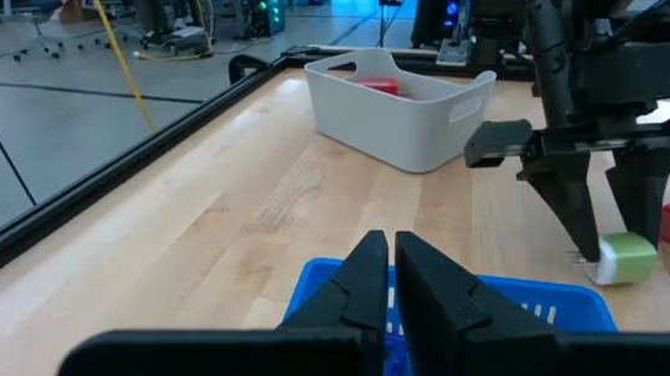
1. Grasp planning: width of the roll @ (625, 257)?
3.6 cm, roughly.
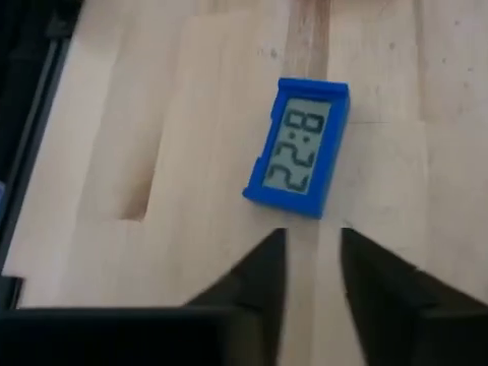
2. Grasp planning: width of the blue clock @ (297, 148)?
3.4 cm, roughly.
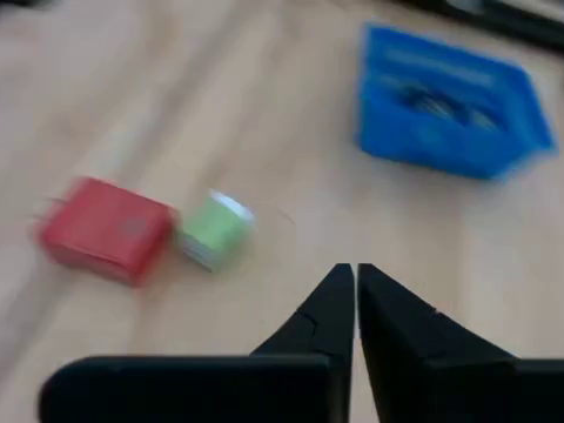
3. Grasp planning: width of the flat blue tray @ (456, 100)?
15.4 cm, roughly.
